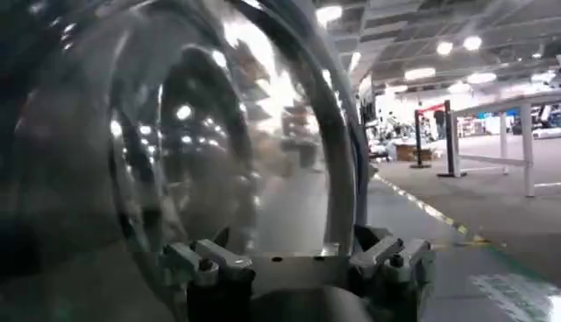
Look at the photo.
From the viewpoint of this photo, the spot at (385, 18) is 628.5 cm away.
